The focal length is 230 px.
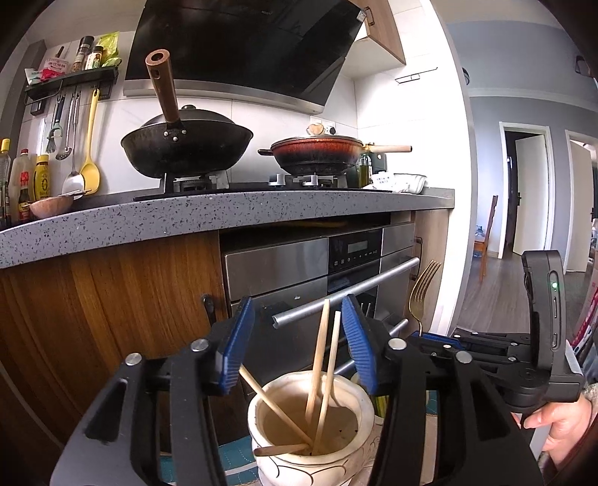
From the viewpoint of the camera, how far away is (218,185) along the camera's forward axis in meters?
0.53

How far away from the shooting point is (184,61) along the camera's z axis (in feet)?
1.78

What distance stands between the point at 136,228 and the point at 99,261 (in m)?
0.07

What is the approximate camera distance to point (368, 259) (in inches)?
20.69

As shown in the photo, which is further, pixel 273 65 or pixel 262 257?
pixel 273 65

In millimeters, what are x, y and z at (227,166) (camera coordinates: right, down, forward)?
(-178, -202, 553)

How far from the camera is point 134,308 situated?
0.781 feet

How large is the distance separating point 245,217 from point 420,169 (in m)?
1.03

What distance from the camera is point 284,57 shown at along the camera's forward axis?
705 millimetres

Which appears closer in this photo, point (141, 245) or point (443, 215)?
point (141, 245)

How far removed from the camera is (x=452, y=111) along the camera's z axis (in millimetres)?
757

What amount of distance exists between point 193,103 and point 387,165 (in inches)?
39.11

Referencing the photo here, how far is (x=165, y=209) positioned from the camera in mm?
225

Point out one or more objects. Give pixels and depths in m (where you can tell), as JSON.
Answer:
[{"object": "chopsticks", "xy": [318, 370], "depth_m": 0.155}, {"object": "chopstick jar", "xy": [312, 430]}]

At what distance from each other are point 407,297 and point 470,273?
2034mm

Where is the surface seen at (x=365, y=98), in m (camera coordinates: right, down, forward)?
(0.416, -0.878, 1.130)

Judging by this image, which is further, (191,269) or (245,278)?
(245,278)

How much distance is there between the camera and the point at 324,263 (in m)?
0.43
